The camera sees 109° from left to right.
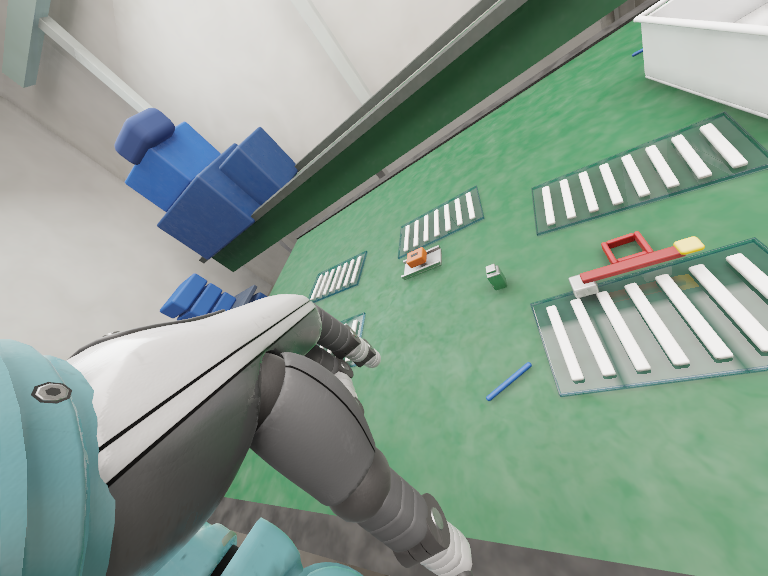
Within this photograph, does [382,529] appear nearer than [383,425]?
Yes

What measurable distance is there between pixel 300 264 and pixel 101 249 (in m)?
2.496

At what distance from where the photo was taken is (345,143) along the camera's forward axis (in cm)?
157.7

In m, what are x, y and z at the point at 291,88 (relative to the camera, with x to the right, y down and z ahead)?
(-0.704, -1.518, 2.103)

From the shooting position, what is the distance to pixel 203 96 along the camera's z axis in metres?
2.224

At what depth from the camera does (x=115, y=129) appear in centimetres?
252.7

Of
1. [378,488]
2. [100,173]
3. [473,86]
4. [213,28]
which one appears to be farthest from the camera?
[100,173]

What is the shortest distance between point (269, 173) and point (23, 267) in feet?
7.160

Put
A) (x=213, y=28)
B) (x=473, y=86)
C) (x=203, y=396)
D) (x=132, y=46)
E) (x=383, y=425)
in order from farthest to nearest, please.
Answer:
(x=132, y=46)
(x=213, y=28)
(x=473, y=86)
(x=383, y=425)
(x=203, y=396)

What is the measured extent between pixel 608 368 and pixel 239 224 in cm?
230.7

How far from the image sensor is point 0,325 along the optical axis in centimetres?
204.2

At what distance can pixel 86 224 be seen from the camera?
8.557 ft

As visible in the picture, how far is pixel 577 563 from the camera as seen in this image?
323 millimetres

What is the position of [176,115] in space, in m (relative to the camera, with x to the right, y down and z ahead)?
(-1.774, -1.475, 2.364)

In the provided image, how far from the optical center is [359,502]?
8.3cm

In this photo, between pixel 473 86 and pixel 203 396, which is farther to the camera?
pixel 473 86

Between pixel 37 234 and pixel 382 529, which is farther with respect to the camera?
pixel 37 234

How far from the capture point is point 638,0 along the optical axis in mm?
1243

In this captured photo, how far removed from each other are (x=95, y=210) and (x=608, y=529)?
402.0cm

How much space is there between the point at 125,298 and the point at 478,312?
3.389 meters

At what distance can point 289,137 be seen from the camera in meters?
2.383

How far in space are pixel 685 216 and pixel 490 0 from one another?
1.648m

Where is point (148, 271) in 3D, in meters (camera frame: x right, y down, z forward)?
(-2.454, -0.172, 2.881)
